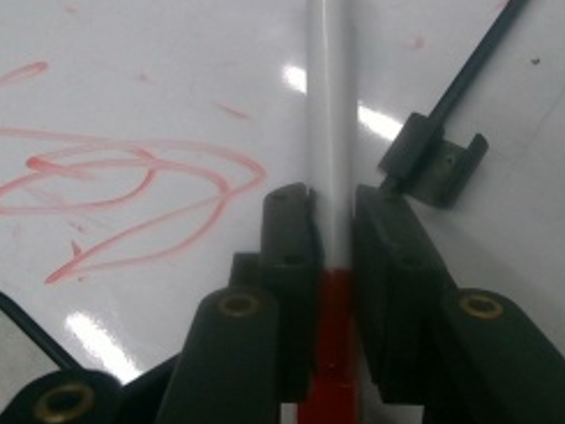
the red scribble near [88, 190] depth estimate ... 5.3 in.
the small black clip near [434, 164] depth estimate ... 4.4 in.
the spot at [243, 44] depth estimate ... 5.4 in.
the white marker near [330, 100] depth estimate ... 4.2 in.
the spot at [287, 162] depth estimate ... 4.8 in.
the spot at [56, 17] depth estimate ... 6.3 in.
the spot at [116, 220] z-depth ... 5.1 in.
